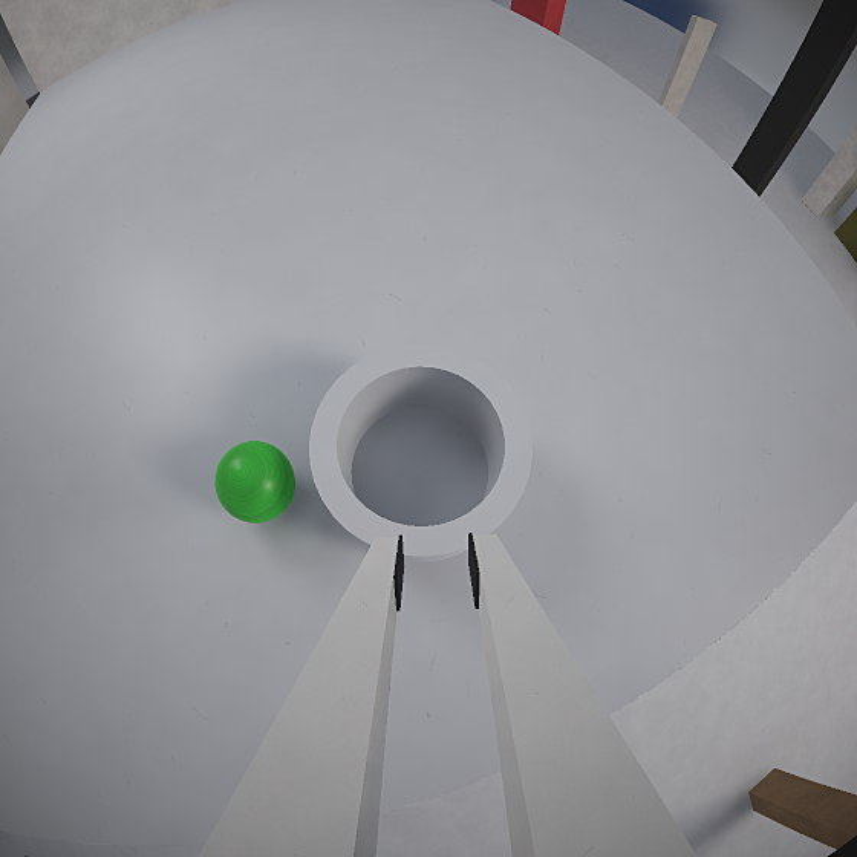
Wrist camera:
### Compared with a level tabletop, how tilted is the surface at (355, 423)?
90°.

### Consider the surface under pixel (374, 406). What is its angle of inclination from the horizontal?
90°.

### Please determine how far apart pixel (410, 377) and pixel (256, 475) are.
9.0 cm.

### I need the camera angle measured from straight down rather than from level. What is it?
21°.

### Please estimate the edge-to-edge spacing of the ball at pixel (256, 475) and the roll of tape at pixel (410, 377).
1.5 cm.

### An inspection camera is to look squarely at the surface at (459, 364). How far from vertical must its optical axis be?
1°.

